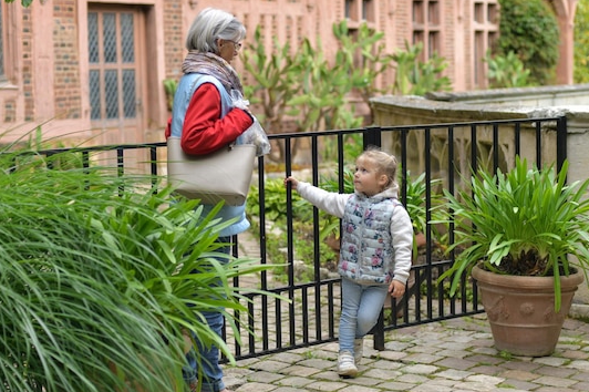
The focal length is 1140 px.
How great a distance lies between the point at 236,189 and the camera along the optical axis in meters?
4.78

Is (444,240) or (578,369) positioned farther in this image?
(444,240)

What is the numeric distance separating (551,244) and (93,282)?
282 cm

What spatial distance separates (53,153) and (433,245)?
3.73 m

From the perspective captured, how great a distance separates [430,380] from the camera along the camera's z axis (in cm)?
543

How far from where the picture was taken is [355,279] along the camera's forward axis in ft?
17.9

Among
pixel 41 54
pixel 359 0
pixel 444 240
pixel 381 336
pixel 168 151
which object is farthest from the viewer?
pixel 359 0

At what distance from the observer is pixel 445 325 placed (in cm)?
666

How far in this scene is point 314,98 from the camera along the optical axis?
55.2 ft

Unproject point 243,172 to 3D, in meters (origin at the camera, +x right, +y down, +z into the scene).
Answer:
(-0.22, -0.10, 4.79)

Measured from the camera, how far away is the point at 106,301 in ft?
11.8

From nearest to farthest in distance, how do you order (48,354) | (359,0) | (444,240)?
1. (48,354)
2. (444,240)
3. (359,0)

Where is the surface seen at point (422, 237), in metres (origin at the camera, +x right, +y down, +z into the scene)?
(0.82, 0.27, 7.30)

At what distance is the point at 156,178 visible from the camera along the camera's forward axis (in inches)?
173

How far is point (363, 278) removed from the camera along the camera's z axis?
17.9ft

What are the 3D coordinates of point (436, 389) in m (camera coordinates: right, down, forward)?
(0.66, 0.90, 5.27)

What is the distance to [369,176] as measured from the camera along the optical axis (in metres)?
5.39

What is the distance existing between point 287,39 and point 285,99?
1289mm

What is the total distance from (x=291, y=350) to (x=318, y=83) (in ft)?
37.4

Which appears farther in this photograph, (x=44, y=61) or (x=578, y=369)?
(x=44, y=61)

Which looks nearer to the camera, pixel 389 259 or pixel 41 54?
pixel 389 259

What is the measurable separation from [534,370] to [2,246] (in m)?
2.94

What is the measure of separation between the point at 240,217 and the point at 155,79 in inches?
424
